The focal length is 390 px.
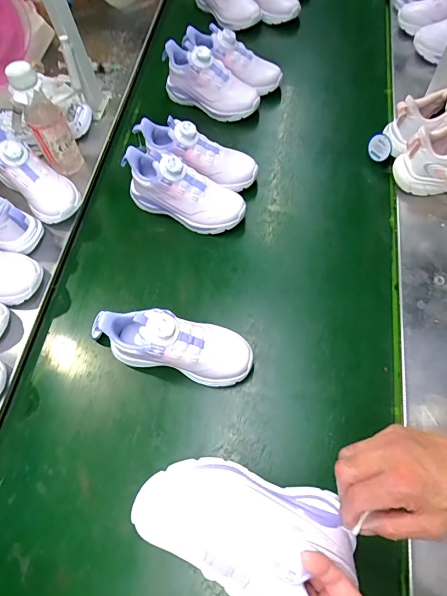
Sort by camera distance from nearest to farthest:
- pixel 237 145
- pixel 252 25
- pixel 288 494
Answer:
pixel 288 494, pixel 237 145, pixel 252 25

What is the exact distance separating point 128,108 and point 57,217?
36.4 centimetres

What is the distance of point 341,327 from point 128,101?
70.4 cm

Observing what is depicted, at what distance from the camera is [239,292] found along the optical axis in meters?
0.661

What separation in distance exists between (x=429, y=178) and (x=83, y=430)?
2.236ft

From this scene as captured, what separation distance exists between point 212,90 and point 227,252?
1.232ft

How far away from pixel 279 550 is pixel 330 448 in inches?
9.02

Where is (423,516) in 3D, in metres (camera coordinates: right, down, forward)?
(0.164, 0.179, 0.316)

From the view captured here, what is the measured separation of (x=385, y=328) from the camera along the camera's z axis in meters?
0.613

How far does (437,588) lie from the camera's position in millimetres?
443

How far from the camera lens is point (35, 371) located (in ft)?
2.016

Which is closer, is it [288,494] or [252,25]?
[288,494]

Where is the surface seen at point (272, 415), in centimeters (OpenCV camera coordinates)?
(7.1, 17.0, 55.8)

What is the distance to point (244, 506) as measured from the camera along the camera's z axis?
347mm

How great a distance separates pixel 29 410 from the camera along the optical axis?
1.926 ft

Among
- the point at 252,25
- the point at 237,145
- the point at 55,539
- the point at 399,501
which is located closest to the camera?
the point at 399,501

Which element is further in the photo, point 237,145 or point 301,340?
point 237,145

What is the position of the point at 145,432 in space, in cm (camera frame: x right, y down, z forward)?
(-11.2, 19.2, 55.3)

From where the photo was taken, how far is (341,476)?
35.3 centimetres

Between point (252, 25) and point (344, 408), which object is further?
point (252, 25)

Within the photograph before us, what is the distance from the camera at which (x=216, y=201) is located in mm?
689

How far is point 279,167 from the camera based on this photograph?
78.1 cm

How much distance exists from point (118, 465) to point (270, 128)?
2.357 ft
